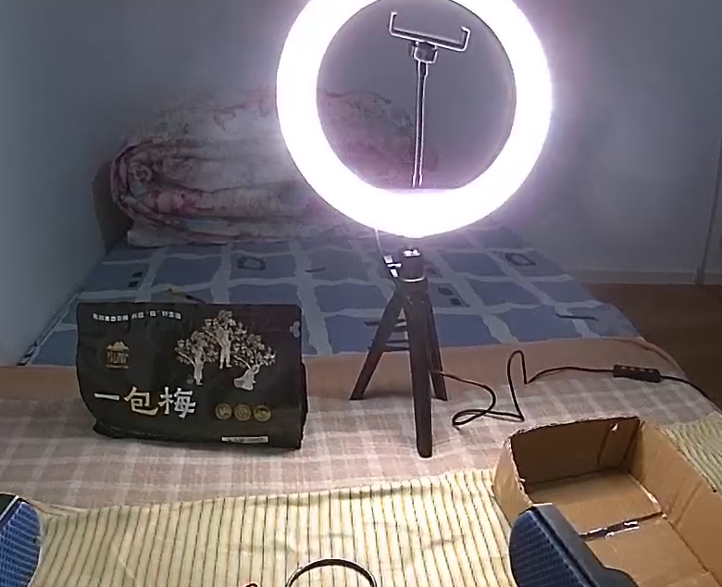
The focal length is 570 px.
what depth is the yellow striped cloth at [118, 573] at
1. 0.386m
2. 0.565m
1
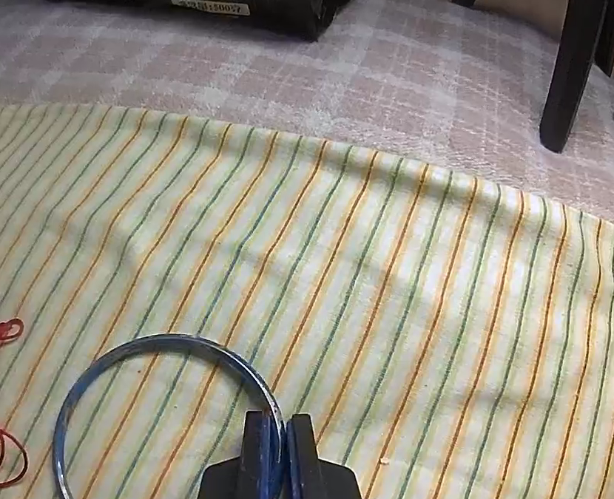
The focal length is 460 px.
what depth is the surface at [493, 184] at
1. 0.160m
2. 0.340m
1
